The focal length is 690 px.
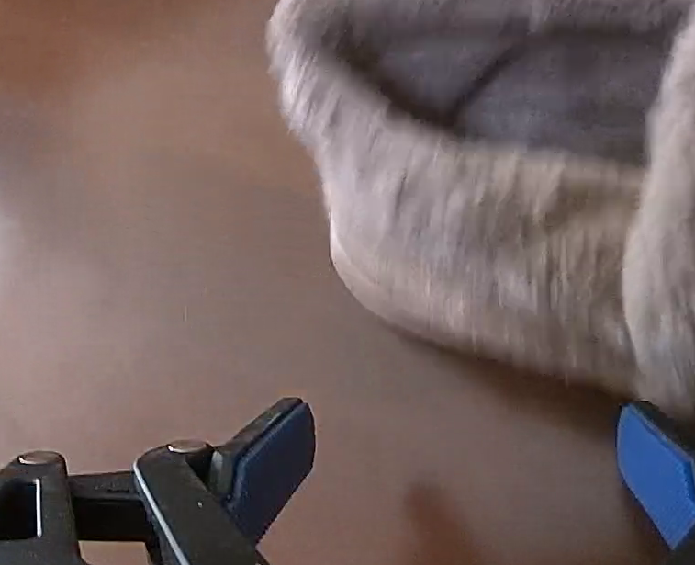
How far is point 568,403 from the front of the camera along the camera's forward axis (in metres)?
0.21

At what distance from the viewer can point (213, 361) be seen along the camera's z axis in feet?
0.87

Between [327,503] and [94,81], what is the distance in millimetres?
283

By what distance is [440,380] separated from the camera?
0.23m

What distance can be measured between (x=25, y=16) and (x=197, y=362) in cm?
35.3

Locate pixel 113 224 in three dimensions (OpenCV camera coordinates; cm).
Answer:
(-11.4, -2.7, 31.9)

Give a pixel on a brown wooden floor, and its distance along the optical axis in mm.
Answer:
(82, 167), 347 mm

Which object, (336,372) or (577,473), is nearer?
(577,473)

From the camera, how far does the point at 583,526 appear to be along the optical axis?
0.632 ft

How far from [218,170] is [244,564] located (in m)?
0.25

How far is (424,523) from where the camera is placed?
0.694 ft

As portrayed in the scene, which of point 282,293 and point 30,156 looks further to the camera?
point 30,156

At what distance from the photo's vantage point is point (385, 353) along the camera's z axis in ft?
0.79

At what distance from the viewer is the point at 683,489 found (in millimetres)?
96

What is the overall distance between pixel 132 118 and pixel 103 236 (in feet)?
0.23

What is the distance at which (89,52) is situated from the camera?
0.40 metres

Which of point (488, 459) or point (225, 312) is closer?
point (488, 459)

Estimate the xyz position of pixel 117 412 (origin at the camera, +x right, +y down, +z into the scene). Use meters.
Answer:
(-0.097, 0.054, 0.273)
